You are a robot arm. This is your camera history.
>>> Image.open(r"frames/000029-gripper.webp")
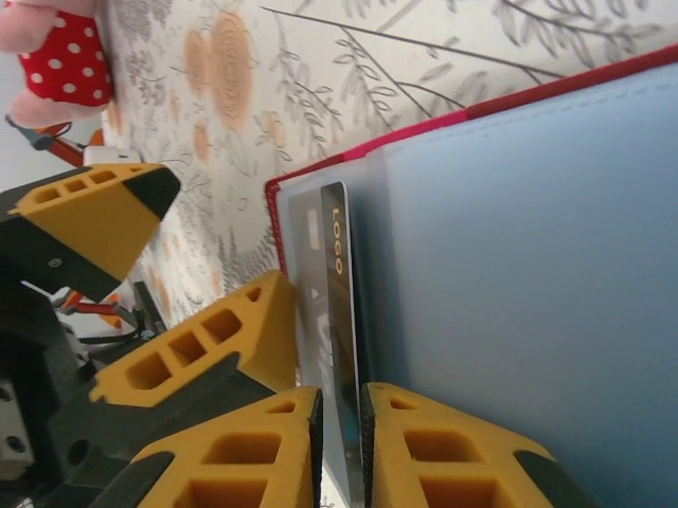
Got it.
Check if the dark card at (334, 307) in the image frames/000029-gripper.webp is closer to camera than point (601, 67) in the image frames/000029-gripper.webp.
no
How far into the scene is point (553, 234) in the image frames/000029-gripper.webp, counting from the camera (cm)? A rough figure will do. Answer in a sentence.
That's 6 cm.
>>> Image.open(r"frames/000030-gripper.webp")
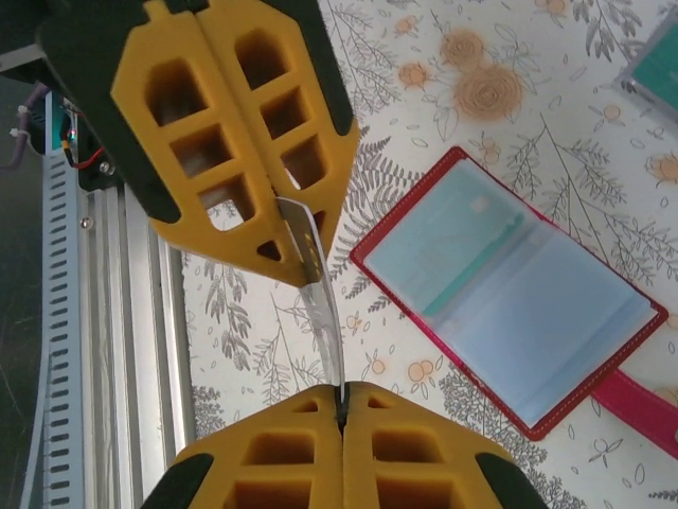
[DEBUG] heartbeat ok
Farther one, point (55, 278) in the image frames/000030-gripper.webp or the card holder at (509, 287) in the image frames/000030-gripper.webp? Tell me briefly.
Point (55, 278) in the image frames/000030-gripper.webp, I'd say.
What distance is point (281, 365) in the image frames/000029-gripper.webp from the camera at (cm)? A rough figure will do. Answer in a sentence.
I'd say 13 cm.
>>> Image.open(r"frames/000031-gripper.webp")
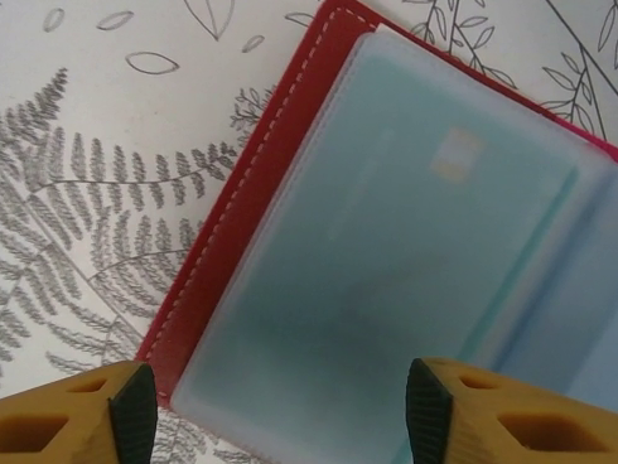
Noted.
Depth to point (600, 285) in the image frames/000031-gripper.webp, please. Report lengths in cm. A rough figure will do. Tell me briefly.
Approximately 12 cm.
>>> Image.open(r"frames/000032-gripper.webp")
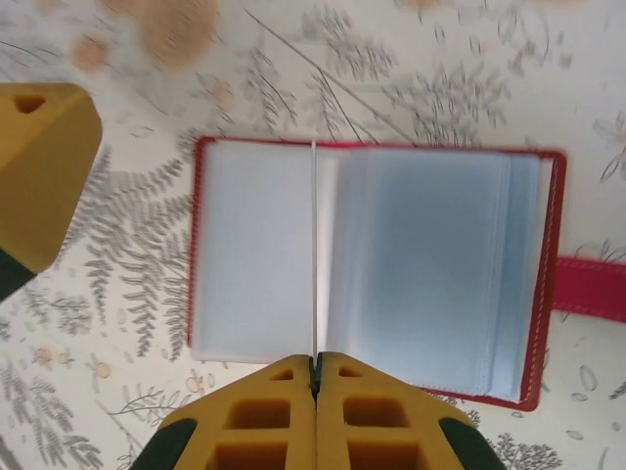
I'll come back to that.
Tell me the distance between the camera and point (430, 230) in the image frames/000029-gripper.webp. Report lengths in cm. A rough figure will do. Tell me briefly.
9 cm from the camera.
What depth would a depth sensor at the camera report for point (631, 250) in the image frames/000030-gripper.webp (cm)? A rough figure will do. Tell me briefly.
Around 24 cm.
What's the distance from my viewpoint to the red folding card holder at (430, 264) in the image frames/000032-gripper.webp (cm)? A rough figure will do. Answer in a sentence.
That's 16 cm.
